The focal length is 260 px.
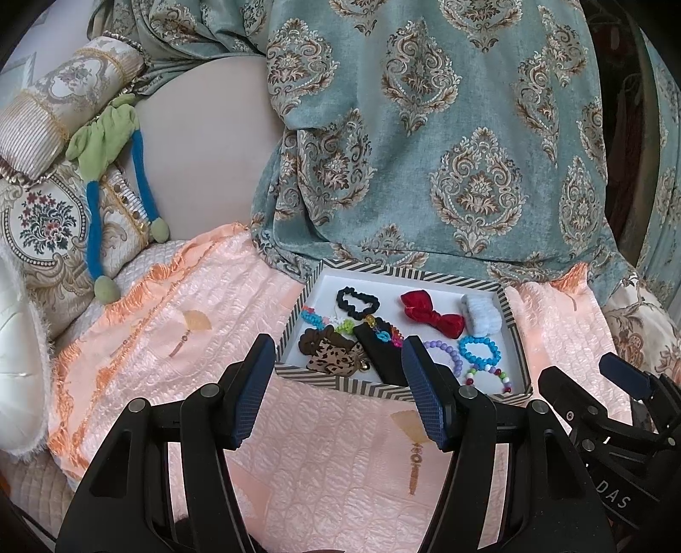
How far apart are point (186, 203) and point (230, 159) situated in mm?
197

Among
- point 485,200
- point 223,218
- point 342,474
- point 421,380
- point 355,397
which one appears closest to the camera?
point 421,380

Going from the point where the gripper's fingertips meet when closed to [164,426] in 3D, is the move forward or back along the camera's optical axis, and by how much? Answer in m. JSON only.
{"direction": "back", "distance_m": 0.071}

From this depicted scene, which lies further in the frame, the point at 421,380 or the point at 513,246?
the point at 513,246

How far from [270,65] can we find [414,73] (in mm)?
296

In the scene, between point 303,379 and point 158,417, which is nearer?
point 158,417

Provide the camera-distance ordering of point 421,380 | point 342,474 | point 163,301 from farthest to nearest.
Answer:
point 163,301 > point 342,474 > point 421,380

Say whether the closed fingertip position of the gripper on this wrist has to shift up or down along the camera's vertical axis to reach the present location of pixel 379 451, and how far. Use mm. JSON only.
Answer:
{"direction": "down", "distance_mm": 147}

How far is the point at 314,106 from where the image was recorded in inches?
16.81

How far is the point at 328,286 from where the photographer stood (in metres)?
0.45

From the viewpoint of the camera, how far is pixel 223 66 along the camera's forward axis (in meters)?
0.44

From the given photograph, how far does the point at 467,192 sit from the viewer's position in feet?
1.50

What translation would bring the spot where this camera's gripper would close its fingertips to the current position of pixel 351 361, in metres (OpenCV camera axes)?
(0.018, 0.066, 0.176)

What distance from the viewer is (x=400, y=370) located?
284mm

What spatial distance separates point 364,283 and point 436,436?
1.286 feet

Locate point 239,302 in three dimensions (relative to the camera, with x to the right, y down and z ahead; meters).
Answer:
(-0.167, 0.041, 0.427)

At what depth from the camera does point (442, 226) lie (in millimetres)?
479

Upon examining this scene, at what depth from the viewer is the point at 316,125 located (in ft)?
1.39

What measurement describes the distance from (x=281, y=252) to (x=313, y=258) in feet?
0.21

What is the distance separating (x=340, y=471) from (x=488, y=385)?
21.8cm

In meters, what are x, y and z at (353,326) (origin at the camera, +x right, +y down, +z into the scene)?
(0.023, 0.068, 0.372)

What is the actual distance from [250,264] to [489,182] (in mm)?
515

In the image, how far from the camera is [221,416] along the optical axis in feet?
0.22

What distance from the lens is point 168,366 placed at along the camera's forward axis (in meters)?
0.31

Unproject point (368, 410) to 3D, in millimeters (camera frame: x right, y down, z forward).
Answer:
(36, 152, 275)

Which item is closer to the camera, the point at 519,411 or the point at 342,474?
the point at 519,411

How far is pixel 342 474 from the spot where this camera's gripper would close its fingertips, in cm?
17.9
